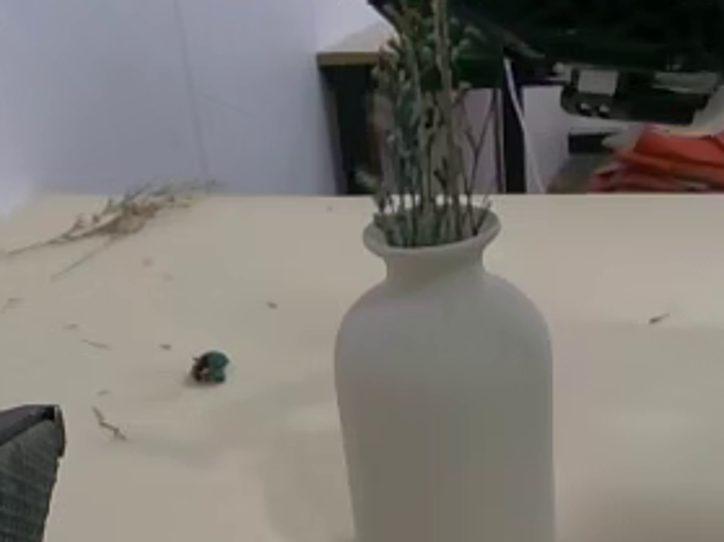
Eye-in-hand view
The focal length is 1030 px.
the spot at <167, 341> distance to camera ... 58.3 centimeters
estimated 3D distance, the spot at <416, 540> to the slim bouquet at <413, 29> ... 15.6 centimeters
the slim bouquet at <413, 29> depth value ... 29.2 centimeters
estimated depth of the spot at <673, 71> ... 33.5 centimeters
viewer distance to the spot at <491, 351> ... 30.3 centimeters
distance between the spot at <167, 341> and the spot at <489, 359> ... 31.8 centimeters
